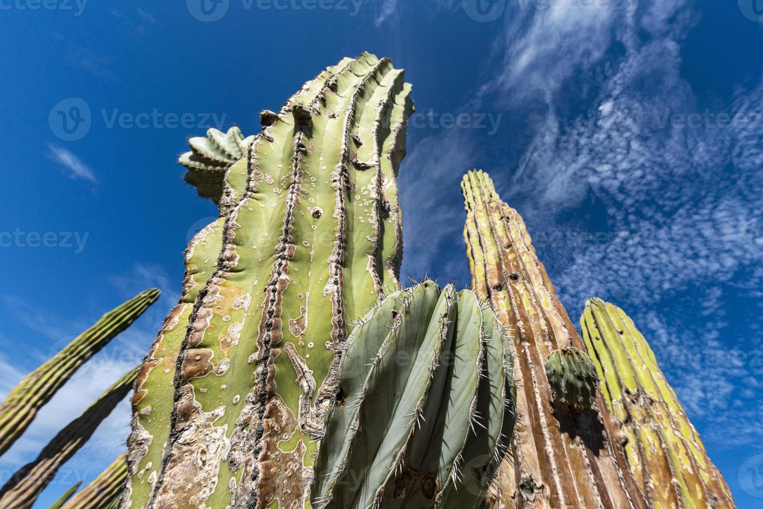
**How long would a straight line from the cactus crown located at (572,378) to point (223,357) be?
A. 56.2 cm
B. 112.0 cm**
B. 112.0 cm

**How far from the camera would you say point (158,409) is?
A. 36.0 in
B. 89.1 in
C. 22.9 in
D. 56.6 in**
A. 36.0 in

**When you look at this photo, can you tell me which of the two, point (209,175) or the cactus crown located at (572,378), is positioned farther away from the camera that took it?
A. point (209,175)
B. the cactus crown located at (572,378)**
A. point (209,175)

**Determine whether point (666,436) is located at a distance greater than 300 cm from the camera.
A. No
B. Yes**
A. No

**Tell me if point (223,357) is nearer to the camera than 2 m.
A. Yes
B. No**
A. Yes

